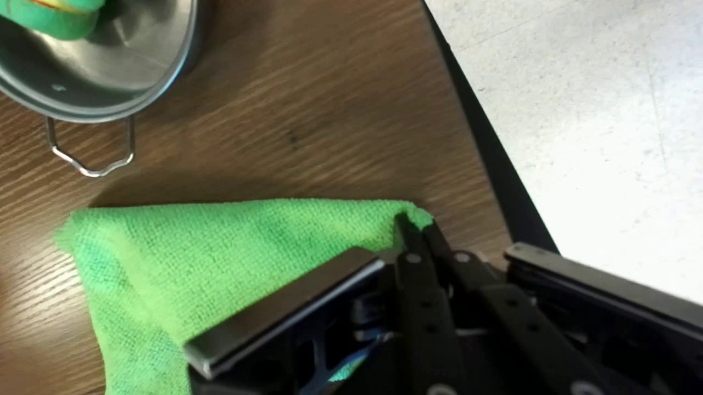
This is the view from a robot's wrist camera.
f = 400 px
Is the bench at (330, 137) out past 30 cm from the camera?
No
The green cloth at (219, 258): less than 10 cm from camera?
No
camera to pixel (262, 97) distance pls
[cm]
17.1 cm
